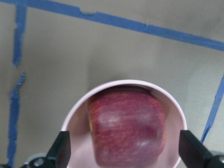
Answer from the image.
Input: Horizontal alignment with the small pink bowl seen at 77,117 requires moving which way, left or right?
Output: Left
